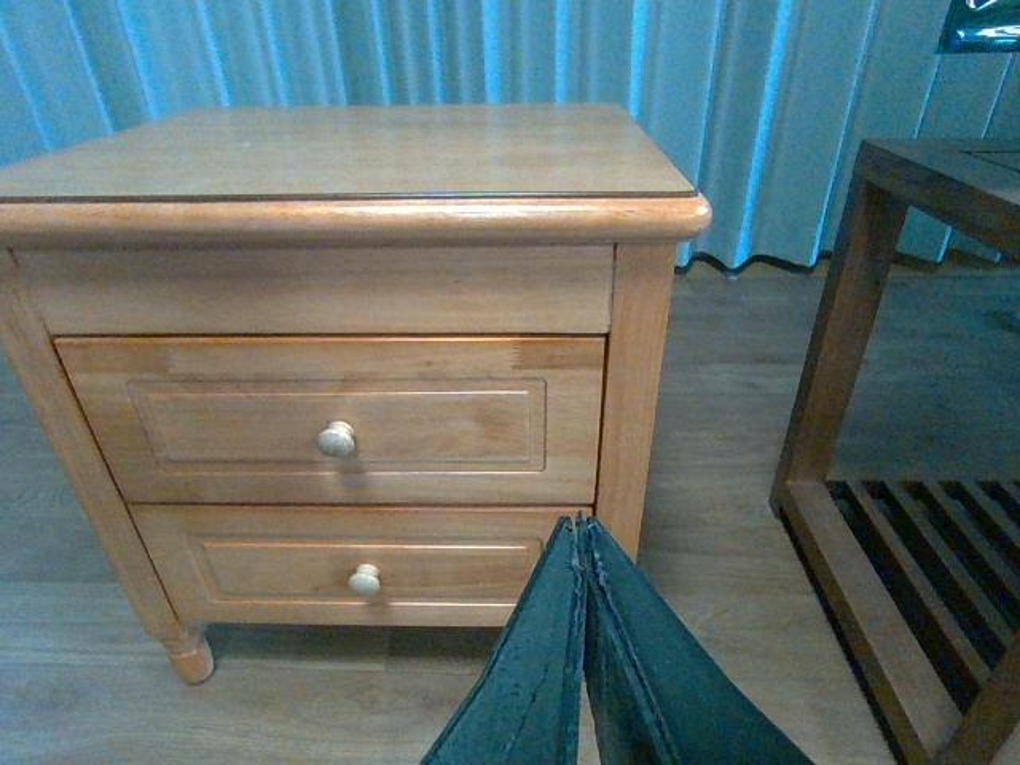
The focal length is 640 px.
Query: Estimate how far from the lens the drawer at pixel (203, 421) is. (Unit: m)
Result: 0.461 meters
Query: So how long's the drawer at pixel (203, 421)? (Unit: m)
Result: 0.371 meters
